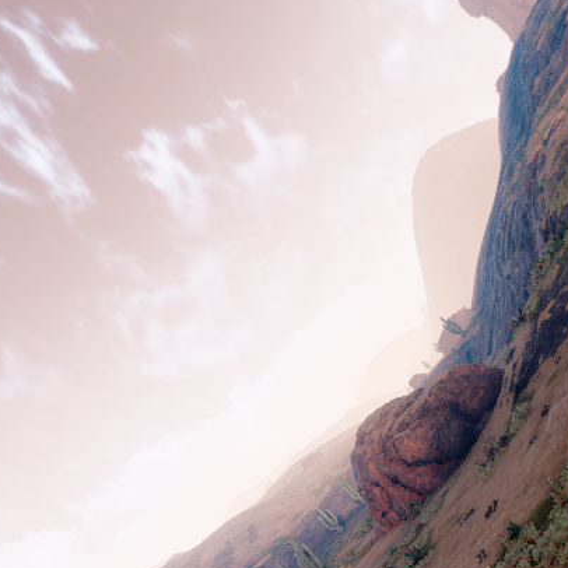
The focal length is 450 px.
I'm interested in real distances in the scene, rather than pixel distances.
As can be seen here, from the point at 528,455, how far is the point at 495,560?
4038mm

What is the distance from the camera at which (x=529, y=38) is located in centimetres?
5552

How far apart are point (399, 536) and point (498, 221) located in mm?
41113

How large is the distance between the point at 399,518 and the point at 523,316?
12.1 meters

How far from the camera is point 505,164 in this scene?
58.6 metres

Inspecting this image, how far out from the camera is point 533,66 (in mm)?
48620

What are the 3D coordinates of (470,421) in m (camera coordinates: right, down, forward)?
(8.67, 6.38, 19.17)

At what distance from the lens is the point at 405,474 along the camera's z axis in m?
20.8

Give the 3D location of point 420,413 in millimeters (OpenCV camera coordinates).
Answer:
(6738, 6364, 20632)

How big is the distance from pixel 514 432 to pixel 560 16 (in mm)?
47439

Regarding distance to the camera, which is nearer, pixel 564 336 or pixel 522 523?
pixel 522 523

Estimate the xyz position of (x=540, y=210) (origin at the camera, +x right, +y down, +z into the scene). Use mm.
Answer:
(15048, -4203, 24960)

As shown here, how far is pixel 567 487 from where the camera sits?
788 cm

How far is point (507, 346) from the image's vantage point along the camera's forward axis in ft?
130

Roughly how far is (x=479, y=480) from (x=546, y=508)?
6.20m

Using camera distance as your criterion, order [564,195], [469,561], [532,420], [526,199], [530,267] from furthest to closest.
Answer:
1. [530,267]
2. [526,199]
3. [564,195]
4. [532,420]
5. [469,561]

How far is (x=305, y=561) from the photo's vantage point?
34.5 m

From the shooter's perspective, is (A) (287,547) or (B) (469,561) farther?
(A) (287,547)

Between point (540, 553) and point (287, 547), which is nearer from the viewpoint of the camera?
point (540, 553)

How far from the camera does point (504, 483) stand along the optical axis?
11499 mm

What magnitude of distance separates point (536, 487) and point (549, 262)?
37.4 feet

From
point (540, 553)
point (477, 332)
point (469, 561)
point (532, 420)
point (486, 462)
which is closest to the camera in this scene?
point (540, 553)

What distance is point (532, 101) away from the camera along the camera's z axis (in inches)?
1779
